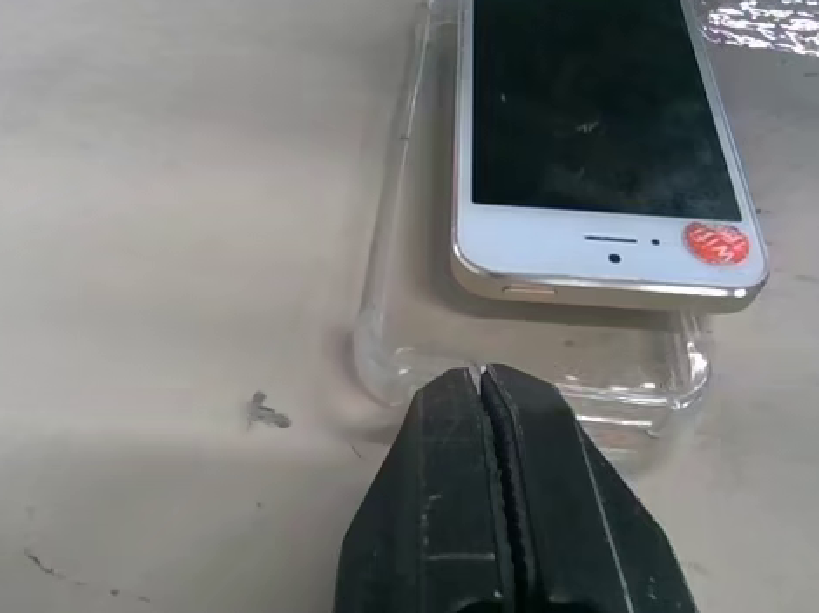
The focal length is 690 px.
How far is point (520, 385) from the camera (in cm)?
9.2
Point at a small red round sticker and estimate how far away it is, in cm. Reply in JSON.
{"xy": [715, 242], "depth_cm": 12.0}
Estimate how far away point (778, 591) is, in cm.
10.3
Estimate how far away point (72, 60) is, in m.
0.164
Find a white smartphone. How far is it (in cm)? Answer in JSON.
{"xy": [602, 190], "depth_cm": 12.7}
